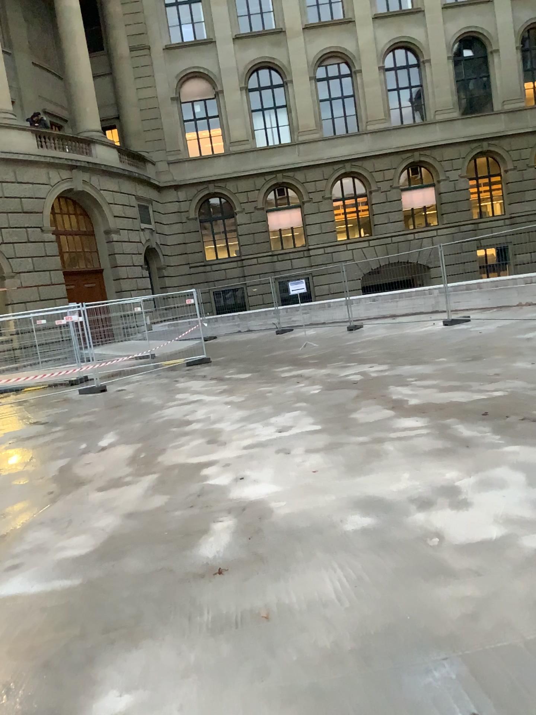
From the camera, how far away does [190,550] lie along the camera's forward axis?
3561 millimetres

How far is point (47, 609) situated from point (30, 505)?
78.5 inches

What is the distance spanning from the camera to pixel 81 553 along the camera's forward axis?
12.3 ft

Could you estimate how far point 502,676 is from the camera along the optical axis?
2066 millimetres

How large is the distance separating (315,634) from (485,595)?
764 mm

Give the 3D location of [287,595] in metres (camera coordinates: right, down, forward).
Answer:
(0.10, 1.18, 2.84)

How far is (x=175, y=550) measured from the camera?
359 centimetres

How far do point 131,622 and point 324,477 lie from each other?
6.80 feet

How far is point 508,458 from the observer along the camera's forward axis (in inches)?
167

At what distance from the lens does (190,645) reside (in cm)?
255

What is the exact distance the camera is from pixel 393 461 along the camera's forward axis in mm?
4656

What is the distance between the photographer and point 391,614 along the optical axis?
2.54 meters

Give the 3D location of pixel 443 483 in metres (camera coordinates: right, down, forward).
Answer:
(1.19, 0.90, 3.98)

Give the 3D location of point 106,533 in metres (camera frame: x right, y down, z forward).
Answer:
(-1.09, 1.25, 4.03)

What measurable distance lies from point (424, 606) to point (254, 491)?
2054 mm

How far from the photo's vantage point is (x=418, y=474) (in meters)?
4.23
